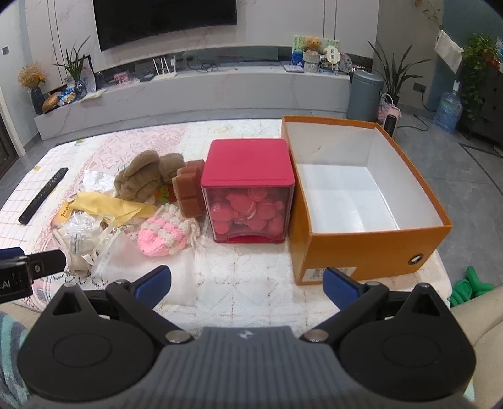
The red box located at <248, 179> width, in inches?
4.4

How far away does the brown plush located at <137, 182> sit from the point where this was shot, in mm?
352

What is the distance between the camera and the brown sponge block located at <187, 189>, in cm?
32.8

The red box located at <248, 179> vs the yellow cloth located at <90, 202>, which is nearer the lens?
red box

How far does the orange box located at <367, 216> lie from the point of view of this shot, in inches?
15.4

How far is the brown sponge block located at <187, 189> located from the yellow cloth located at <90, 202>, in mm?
190

